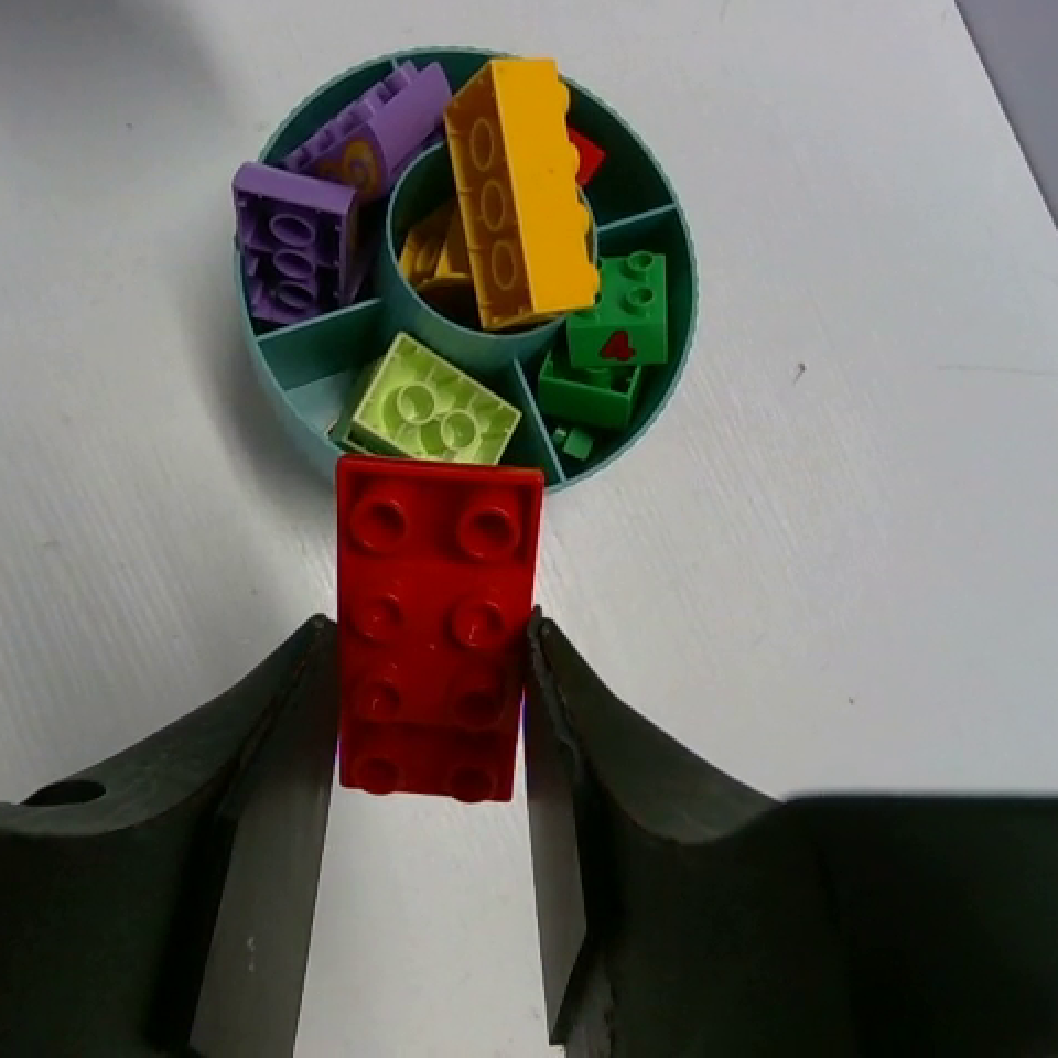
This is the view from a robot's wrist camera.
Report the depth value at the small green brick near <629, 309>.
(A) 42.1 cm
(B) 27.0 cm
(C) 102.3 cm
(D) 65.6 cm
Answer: (B)
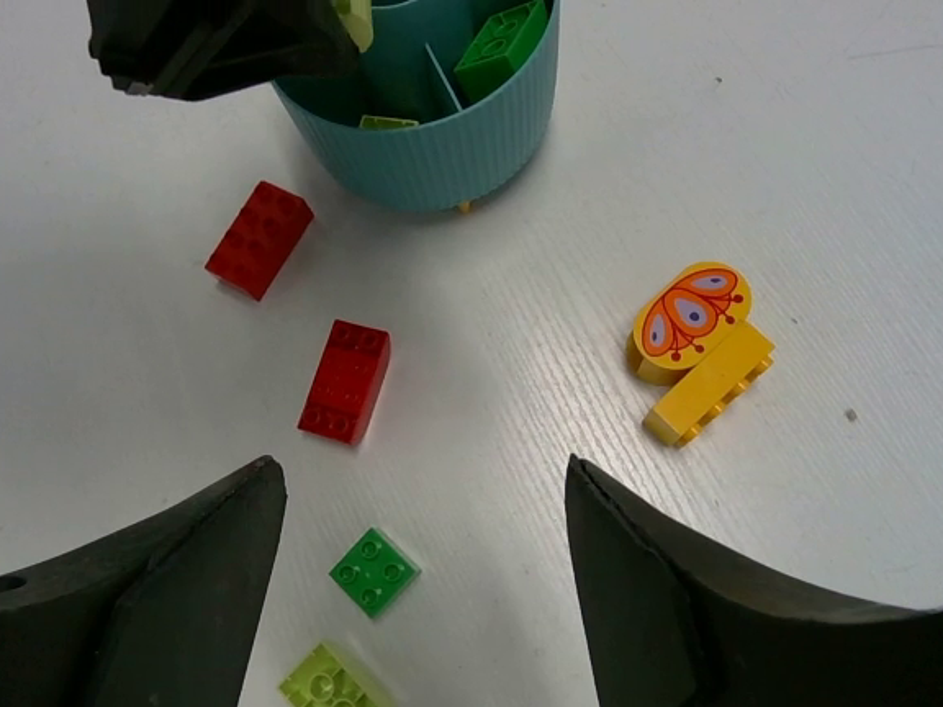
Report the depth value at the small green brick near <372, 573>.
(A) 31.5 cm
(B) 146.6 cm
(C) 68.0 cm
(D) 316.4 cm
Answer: (A)
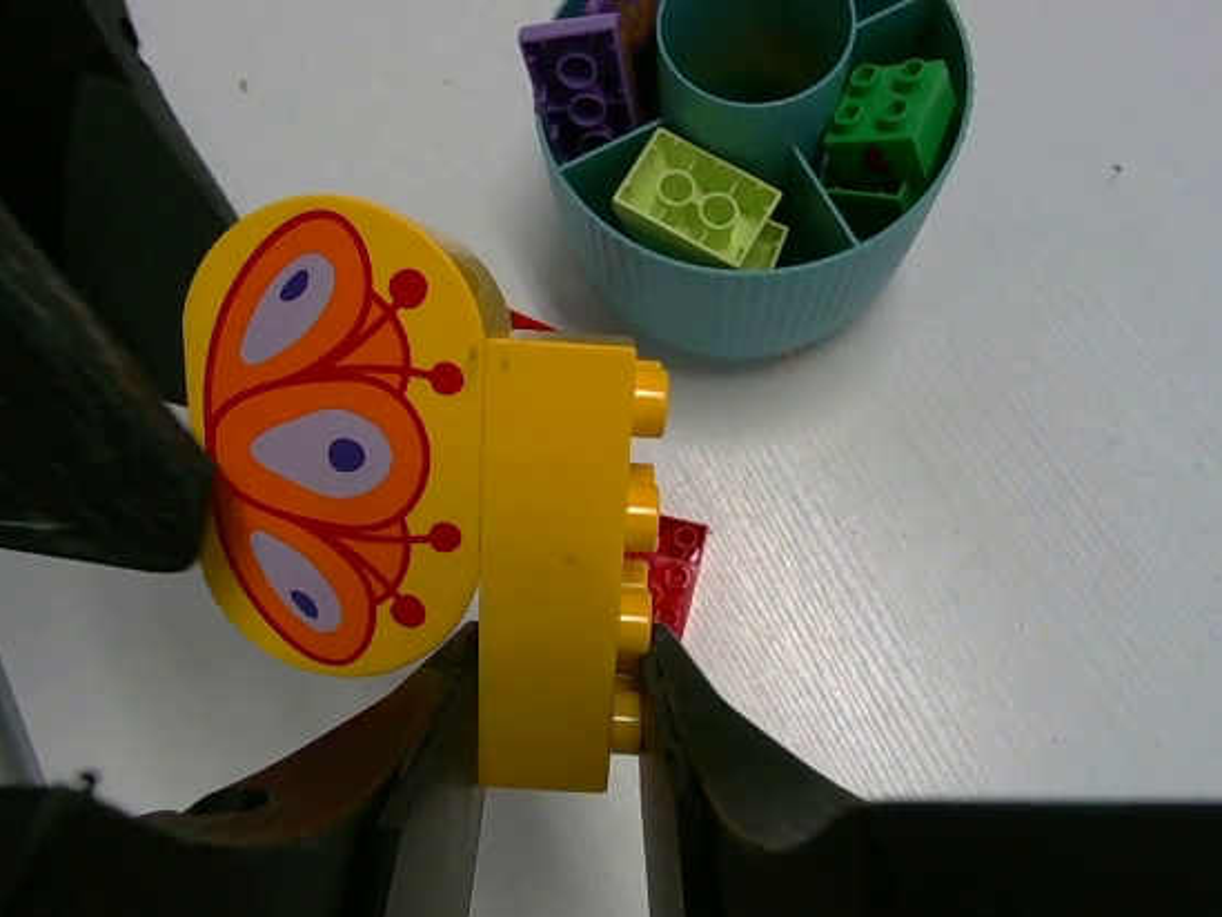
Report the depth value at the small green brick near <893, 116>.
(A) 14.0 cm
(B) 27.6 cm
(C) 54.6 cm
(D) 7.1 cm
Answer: (B)
